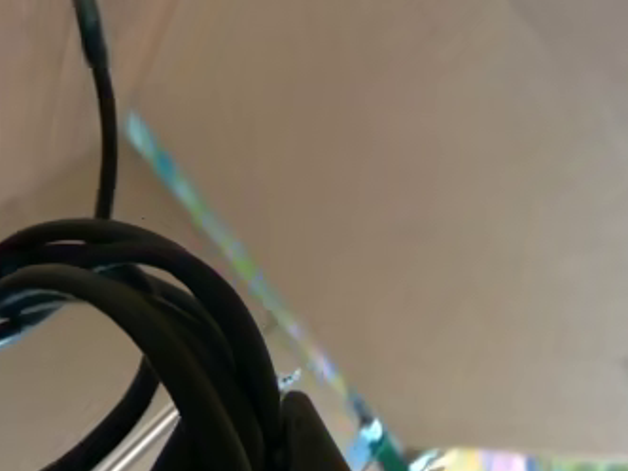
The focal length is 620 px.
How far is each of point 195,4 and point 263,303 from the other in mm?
567

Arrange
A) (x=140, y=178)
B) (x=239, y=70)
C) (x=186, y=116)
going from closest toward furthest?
1. (x=239, y=70)
2. (x=186, y=116)
3. (x=140, y=178)

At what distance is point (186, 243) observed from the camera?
1.081 meters

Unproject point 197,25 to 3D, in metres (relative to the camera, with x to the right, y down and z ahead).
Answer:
(-0.145, -0.260, 0.739)

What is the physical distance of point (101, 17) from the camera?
60.8 centimetres

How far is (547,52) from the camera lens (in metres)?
0.478

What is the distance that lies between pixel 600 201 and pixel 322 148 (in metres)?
0.316

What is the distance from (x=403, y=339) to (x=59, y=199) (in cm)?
59.8

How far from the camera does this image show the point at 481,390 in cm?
87.4

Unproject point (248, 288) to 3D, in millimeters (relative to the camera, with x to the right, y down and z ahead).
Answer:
(-119, 94, 1108)

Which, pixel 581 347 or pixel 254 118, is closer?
pixel 581 347

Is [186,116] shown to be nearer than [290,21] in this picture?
No

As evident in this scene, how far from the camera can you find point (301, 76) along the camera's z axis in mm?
677

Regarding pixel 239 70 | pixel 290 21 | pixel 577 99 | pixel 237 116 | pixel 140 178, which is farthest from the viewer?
pixel 140 178

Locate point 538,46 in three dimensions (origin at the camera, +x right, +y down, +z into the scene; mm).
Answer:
(171, -146, 478)

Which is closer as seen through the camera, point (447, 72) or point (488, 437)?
point (447, 72)

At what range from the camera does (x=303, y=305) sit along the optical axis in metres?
1.067

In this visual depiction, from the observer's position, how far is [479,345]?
80.2cm

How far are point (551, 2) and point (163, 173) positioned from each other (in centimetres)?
78.5

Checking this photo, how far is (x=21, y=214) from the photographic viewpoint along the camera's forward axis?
0.965 meters

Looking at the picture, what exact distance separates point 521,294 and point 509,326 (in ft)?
0.215

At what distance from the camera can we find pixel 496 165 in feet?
1.922

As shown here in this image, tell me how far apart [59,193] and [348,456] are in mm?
683
